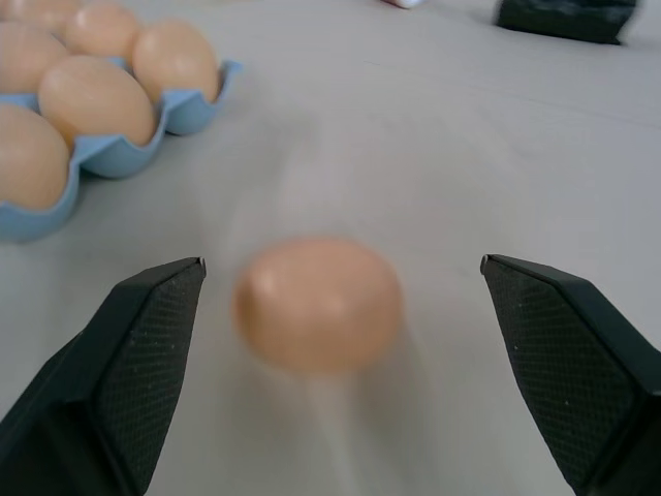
distance from camera to the spot at pixel <359, 465>? Roughly is fine. Say it as you would aloud.
One hundred six millimetres.
between the spot at pixel <46, 90> and the spot at pixel <549, 399> which is further from camera
The spot at pixel <46, 90>.
Is the spot at pixel <261, 230> set back farther from the camera than the spot at pixel <336, 479>? Write 1 for yes and 0 for no.
1
